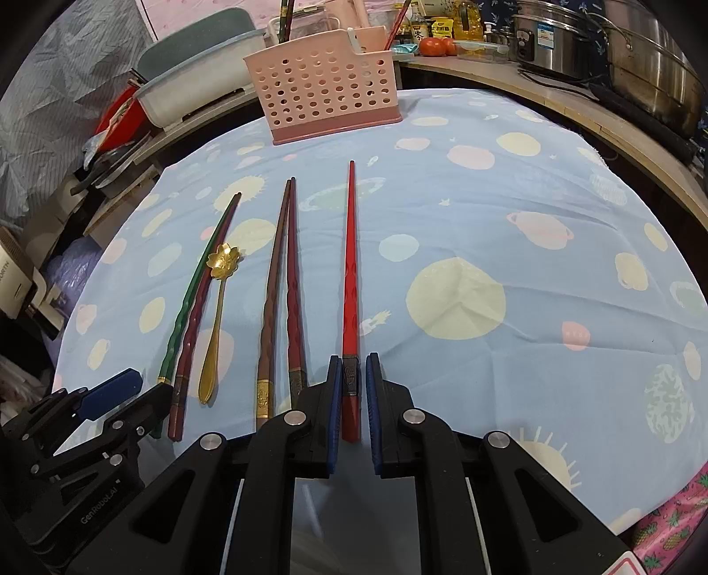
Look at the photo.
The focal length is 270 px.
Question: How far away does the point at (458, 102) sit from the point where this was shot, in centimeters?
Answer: roughly 34.0 cm

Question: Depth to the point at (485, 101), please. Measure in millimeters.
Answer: roughly 342 mm

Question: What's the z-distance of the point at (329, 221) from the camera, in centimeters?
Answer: roughly 19.8 cm

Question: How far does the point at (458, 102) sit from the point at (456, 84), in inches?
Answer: roughly 9.5 in

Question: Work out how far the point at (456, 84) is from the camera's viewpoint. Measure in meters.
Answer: roughly 0.472 m

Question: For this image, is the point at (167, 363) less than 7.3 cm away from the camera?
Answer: no

